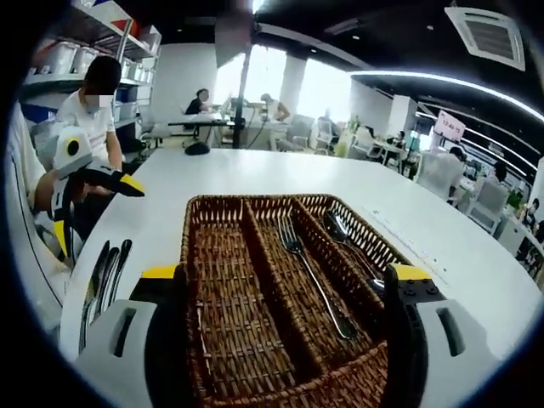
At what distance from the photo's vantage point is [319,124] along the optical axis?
340.4 cm

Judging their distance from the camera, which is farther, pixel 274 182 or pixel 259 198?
pixel 274 182

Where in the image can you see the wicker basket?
(212, 340)

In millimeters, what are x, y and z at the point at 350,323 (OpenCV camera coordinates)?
(73, 144, 142)

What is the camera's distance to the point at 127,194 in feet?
0.647

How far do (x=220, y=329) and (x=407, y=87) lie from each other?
5878 mm

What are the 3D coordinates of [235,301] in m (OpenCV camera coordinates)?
(-0.050, 0.118, 0.156)

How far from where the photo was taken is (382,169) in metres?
0.883

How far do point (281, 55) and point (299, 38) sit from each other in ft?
2.281

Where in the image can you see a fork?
(314, 272)

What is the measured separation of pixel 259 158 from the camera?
649 mm

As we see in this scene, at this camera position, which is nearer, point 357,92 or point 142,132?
point 142,132

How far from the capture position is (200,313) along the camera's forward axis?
132 millimetres

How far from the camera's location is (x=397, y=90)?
4.188m

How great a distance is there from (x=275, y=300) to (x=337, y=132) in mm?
4144

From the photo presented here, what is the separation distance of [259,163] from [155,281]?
543 millimetres

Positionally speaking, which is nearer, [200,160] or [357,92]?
[200,160]

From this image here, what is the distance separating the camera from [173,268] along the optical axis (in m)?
0.086

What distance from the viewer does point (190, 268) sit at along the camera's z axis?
0.510ft
